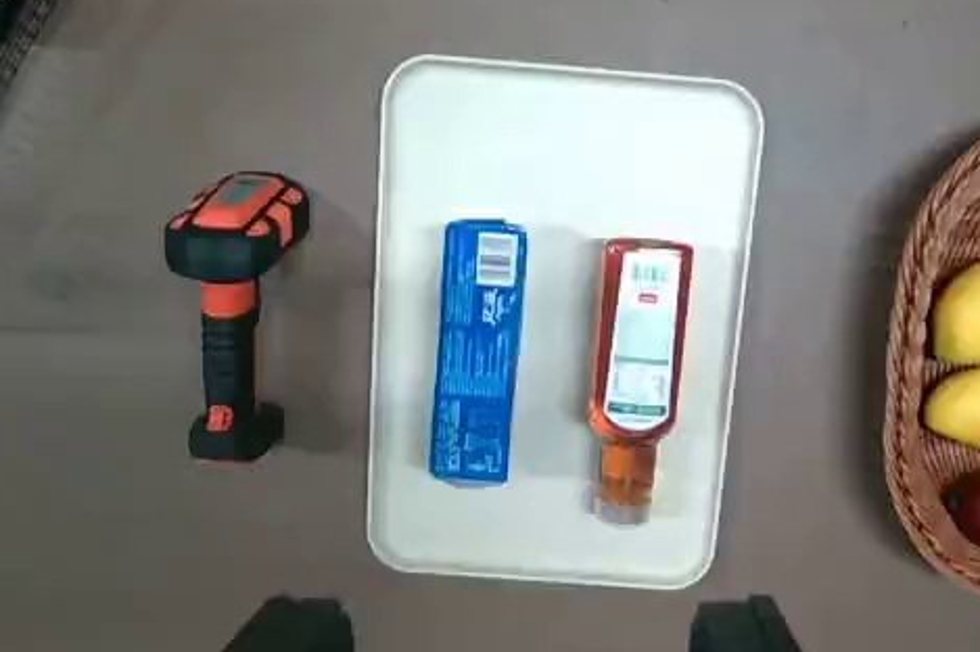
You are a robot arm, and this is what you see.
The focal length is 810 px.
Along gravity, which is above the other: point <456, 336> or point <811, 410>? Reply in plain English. It's point <456, 336>.
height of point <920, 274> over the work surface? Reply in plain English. Its height is 6.0 cm.
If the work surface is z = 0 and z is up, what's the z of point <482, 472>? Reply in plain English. Its height is 5.7 cm.
